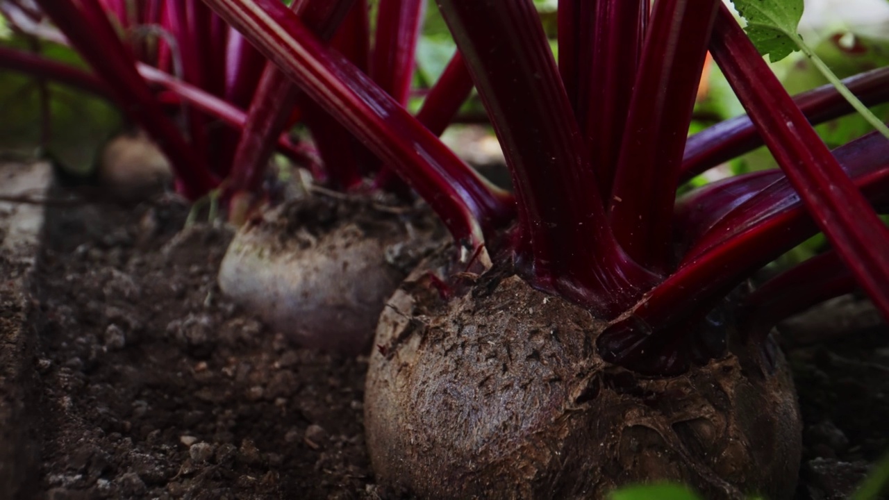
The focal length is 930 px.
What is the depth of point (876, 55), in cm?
32.9
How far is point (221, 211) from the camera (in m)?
0.37
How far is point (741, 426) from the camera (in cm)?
21.9
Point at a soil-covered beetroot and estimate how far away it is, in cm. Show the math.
Position in the image: (327, 265)
Edges: (224, 292), (443, 233)
Size in pixels = √((443 − 224)² + (292 − 233)²) = 227 px
True size ≈ 7.5 cm
Distance = focal length × true size ÷ size in pixels = 930 × 7.5 ÷ 227 = 30.7 cm
